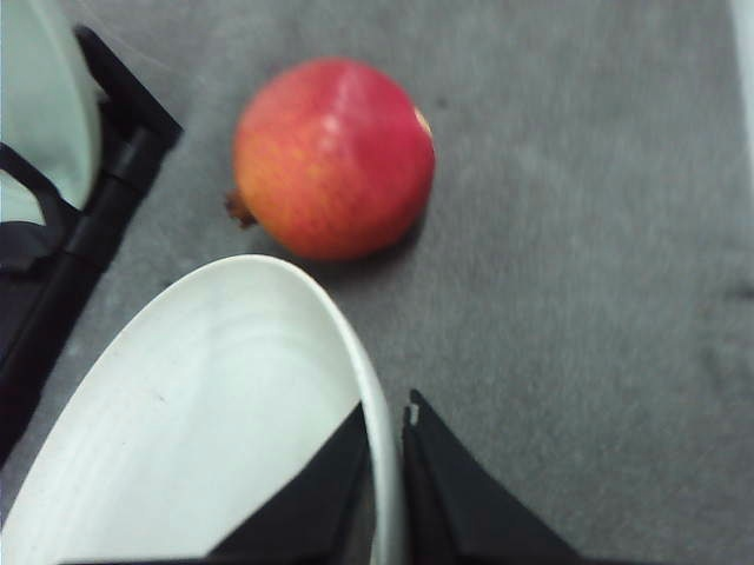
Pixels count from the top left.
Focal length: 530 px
1. What gripper opening do I need for the pomegranate? (Unit: cm) Roughly is fine. Tell me briefly.
Looks like 8 centimeters.
2. Say the depth of the pomegranate. (Unit: cm) Roughly is fine. Answer in a sentence.
The pomegranate sits about 19 centimeters away.
